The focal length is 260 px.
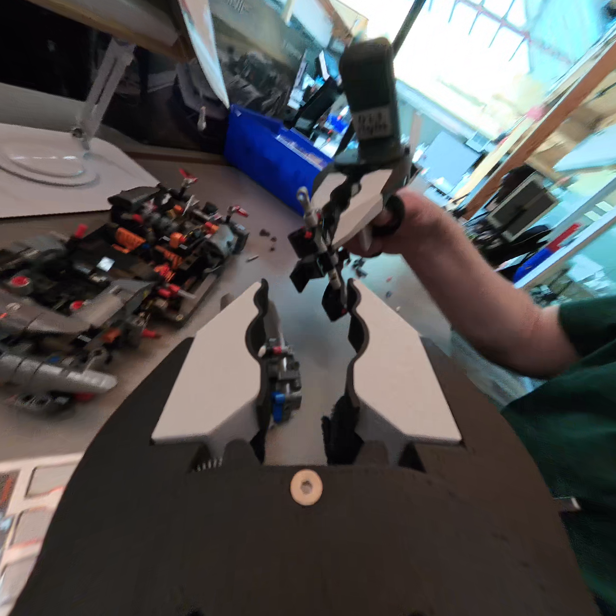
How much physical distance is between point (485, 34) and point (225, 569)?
6.651m

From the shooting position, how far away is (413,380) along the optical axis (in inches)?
2.98

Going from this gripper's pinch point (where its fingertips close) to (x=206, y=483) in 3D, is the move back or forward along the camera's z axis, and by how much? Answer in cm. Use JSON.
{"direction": "back", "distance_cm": 10.2}

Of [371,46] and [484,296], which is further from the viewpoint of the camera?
[484,296]

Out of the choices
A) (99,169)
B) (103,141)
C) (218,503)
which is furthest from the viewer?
(103,141)

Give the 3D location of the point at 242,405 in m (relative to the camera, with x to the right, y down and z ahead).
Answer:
(-0.017, 0.026, 0.068)

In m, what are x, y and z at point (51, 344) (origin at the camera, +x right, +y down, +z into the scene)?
(-0.156, 0.022, 0.157)

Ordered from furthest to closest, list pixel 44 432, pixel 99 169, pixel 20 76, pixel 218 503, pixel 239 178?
pixel 20 76 > pixel 239 178 > pixel 99 169 > pixel 44 432 > pixel 218 503

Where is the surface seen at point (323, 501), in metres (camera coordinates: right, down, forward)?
(0.003, 0.035, 0.047)

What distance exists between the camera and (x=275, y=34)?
1.687 ft

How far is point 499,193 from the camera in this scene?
1.728m

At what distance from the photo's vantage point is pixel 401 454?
0.208 feet

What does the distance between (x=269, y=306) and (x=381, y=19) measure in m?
6.406

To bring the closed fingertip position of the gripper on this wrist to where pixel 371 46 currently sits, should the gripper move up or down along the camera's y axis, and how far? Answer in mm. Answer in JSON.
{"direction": "up", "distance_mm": 196}

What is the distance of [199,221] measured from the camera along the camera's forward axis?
331 mm

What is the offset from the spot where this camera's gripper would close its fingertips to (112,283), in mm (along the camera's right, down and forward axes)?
(-126, -1, 15)

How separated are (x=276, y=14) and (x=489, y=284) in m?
0.621

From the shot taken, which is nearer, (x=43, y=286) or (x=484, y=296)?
(x=43, y=286)

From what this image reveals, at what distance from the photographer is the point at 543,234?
66.61 inches

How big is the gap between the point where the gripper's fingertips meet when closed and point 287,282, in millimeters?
213

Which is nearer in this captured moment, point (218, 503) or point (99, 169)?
point (218, 503)

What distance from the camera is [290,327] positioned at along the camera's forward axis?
30.0 cm

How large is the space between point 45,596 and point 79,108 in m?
0.619

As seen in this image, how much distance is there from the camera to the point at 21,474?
0.129 m

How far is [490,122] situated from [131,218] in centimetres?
656.0

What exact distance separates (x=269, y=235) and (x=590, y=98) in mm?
6955

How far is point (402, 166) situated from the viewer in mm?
238
